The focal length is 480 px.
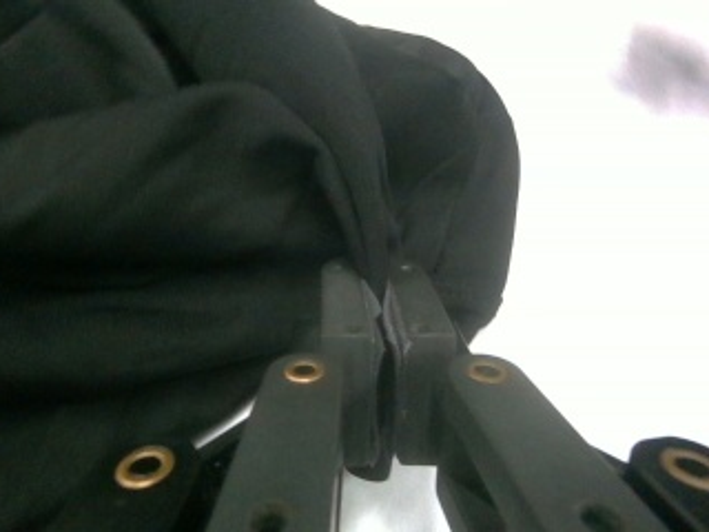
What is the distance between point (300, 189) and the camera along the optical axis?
13.9 cm

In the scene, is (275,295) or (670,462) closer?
(670,462)

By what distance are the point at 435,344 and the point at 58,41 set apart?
153mm

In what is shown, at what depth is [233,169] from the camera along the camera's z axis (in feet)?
0.436

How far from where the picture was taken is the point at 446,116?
0.494ft

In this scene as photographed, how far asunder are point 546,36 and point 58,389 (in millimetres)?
244

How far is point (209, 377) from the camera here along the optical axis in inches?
5.09

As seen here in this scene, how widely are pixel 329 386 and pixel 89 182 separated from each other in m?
0.084

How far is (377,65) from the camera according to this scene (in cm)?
16.2

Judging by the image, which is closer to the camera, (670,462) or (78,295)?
(670,462)

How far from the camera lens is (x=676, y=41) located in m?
0.258

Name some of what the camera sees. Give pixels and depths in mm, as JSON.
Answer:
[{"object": "cloth", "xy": [185, 167], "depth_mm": 126}]

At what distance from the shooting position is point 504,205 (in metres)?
0.143

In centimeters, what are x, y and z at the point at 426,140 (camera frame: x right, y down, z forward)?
(2.2, -3.9, 15.0)

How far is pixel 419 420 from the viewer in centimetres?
8.0

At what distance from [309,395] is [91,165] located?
0.087 metres

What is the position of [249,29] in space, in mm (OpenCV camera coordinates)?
(-32, -72, 143)
